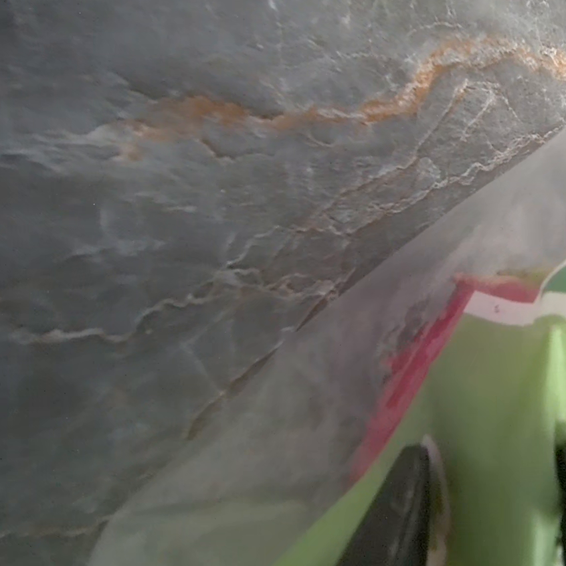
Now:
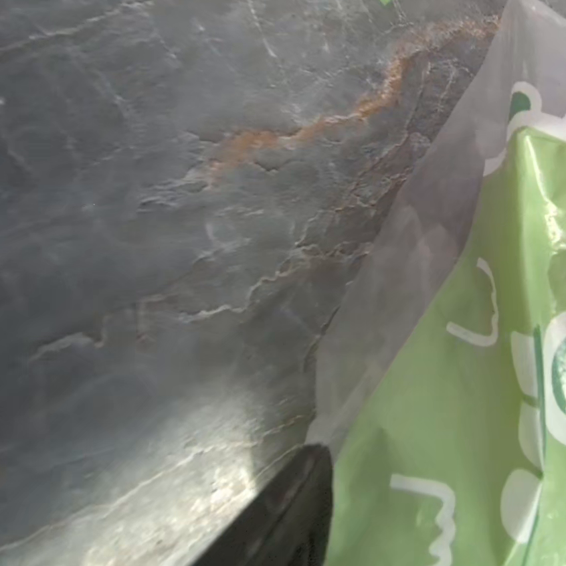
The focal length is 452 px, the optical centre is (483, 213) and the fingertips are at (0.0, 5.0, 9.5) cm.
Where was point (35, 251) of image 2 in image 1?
out of view
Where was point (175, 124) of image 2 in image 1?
[96, 56]
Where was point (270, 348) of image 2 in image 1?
[148, 399]
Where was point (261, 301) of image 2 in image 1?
[153, 332]
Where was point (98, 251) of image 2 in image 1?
out of view
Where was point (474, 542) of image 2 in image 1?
out of view
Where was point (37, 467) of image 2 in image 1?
out of view
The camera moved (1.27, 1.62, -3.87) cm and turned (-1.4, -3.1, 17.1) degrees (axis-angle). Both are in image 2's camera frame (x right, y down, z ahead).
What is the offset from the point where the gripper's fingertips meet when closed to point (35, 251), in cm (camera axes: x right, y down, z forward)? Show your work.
In image 1: out of view, so can't triangulate
Estimated depth ≈ 11.1 cm
Right of the camera = (x - centre x) * depth / focal length = (35 - 483) * 11.1 / 452 = -11.0 cm
Down from the camera = (y - centre y) * depth / focal length = (251 - 213) * 11.1 / 452 = 0.9 cm
Offset = (right, down, depth) - fingertips = (-11.0, 0.9, 11.1) - (0.0, 5.0, 9.5) = (-11.0, -4.1, 1.6) cm
Between the fingers? no
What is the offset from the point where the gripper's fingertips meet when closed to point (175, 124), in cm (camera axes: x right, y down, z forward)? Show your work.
In image 1: (96, 56)
Lens distortion: small
With the camera's turn undone = (96, 56) rotated by (1.4, 3.1, -17.1) degrees = (105, 164)
Parallax in x = 105 - 175 = -70 px
Pixels from centre = 105 - 483 = -378 px
Depth = (focal length * move right - pixels from centre * move ahead) / parallax = (452 * 1.27 - (-378) * (-3.87)) / (-70) = (574.04 - 1462.86) / (-70) = -888.82 / (-70) = 12.7 cm
Right of the camera = (x - centre x) * depth / focal length = (175 - 483) * 12.7 / 452 = -8.7 cm
Down from the camera = (y - centre y) * depth / focal length = (124 - 213) * 12.7 / 452 = -2.5 cm
Offset = (right, down, depth) - fingertips = (-8.7, -2.5, 12.7) - (0.0, 5.0, 9.5) = (-8.7, -7.5, 3.2) cm
Between the fingers? no
